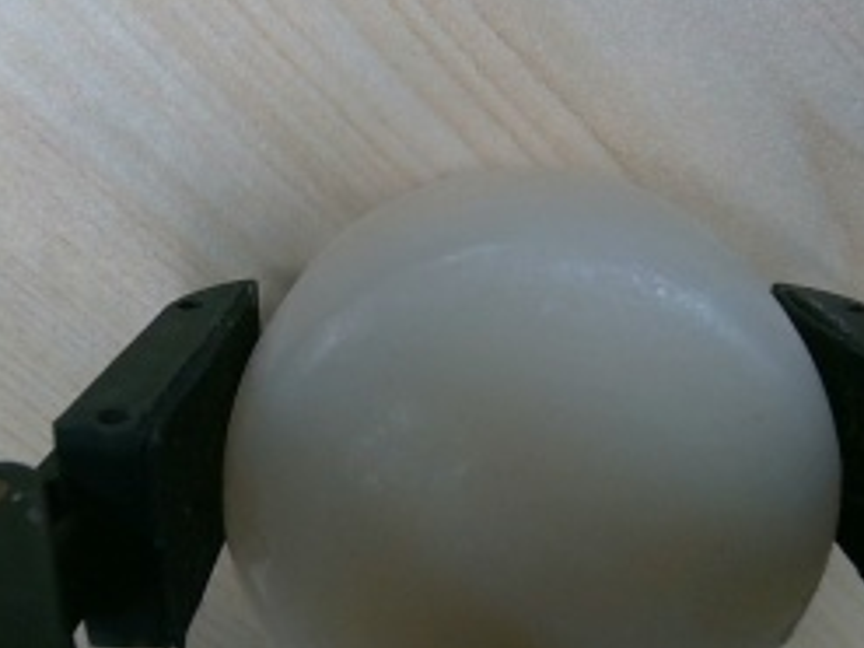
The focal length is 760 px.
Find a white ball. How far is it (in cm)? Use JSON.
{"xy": [533, 450], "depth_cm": 7.2}
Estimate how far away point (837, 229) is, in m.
0.11
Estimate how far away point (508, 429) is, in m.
0.07
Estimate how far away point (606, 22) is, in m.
0.10
